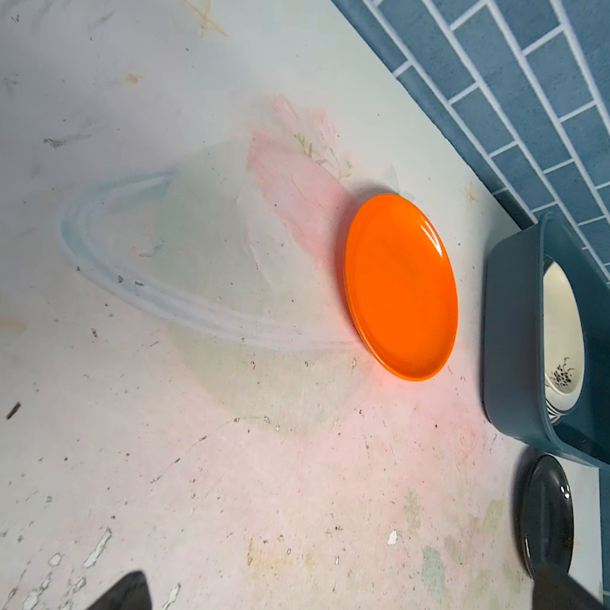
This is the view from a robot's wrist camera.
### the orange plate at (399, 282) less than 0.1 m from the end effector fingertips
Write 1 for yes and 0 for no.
0

